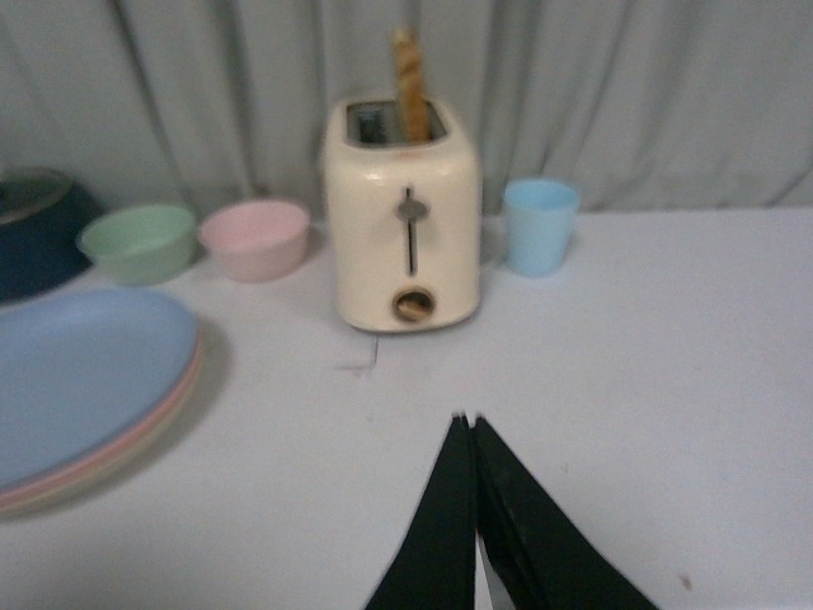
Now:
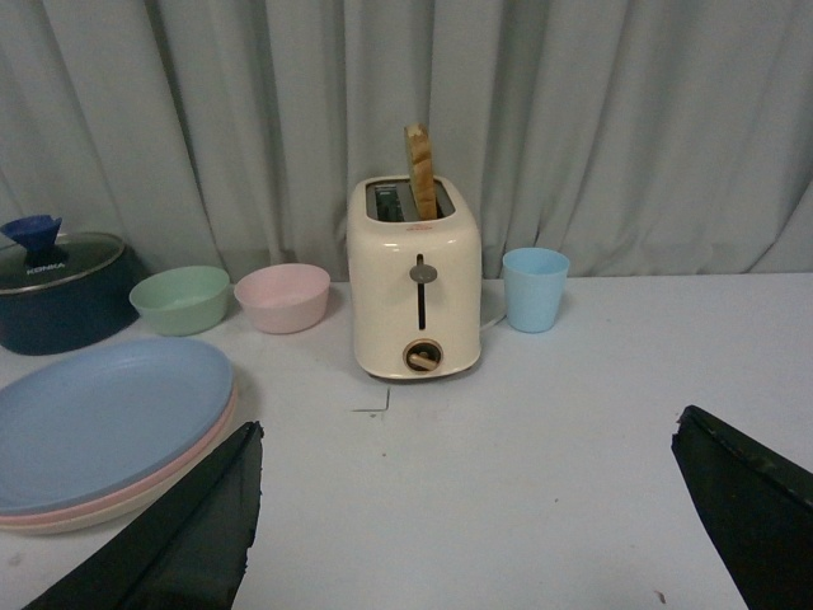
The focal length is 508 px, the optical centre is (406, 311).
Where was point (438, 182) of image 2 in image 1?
[429, 104]
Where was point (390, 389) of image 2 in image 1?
[377, 343]
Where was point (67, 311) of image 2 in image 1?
[7, 259]
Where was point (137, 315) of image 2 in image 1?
[89, 262]
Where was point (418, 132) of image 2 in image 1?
[405, 39]
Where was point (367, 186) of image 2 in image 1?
[347, 108]
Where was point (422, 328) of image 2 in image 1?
[412, 273]
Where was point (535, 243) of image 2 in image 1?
[540, 174]
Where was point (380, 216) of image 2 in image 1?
[362, 144]
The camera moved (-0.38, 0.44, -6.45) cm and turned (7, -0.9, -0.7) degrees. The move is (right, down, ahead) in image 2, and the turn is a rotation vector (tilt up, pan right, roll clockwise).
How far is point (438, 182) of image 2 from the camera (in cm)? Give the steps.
Same point in image 1: (429, 104)
Lens distortion: small
Corrected for the turn = (429, 104) rotated by (-7, 0.9, 0.7) degrees = (438, 173)
Parallax in y = 173 - 182 = -9 px, too small to triangulate
Depth by eye ≈ 60.2 cm
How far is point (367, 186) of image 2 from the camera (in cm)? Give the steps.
Same point in image 1: (347, 108)
Lens distortion: small
Corrected for the turn = (347, 108) rotated by (-7, 0.9, 0.7) degrees = (359, 177)
Parallax in y = 177 - 186 = -9 px, too small to triangulate
Depth by eye ≈ 59.8 cm
